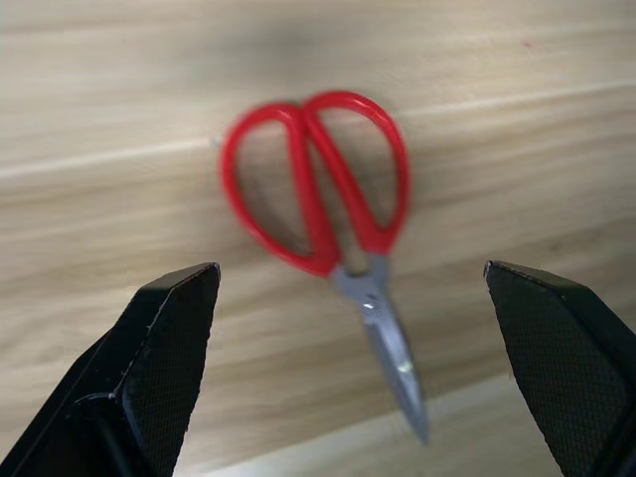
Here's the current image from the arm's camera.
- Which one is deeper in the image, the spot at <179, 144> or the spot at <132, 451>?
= spot at <179, 144>
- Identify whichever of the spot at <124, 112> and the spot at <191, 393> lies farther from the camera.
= spot at <124, 112>
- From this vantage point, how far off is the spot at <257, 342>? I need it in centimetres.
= 17.9
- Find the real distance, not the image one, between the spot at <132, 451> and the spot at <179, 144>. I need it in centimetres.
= 15.7
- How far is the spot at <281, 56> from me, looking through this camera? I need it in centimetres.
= 21.1
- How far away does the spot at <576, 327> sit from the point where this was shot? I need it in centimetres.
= 6.8
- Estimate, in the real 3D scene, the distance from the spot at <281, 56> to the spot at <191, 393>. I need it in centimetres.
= 18.5
